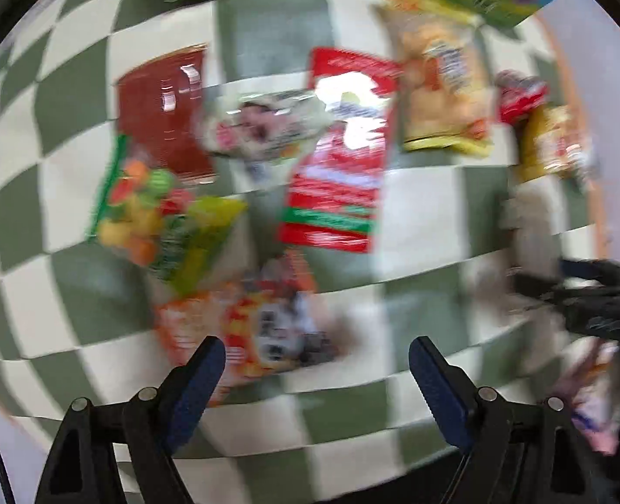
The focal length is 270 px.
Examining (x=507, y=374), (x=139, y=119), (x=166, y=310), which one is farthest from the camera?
(x=507, y=374)

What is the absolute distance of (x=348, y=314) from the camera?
0.164m

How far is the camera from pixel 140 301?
0.151m

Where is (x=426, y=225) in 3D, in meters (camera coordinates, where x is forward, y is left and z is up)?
(0.160, -0.075, 0.018)

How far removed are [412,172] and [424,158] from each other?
0.014 meters

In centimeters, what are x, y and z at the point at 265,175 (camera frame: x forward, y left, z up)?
(14.0, 2.4, 4.2)

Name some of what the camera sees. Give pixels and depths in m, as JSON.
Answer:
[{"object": "orange-and-white snack packet", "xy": [244, 326], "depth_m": 0.157}, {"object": "fruit-candy bag", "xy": [153, 213], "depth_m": 0.135}, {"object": "tall red packet", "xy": [340, 156], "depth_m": 0.143}]

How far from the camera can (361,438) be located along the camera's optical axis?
186mm

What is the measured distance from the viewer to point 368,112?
0.140m

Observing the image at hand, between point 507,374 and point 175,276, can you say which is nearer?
point 175,276

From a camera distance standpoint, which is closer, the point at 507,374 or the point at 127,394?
the point at 127,394

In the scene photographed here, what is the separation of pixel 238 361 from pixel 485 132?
0.240m

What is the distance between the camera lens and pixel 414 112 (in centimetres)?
14.4

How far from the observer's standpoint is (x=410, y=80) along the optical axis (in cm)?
14.0

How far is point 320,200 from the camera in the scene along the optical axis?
14.7 cm

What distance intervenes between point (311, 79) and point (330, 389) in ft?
0.675

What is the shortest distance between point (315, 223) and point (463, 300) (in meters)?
0.126

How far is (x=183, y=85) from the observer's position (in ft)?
0.388
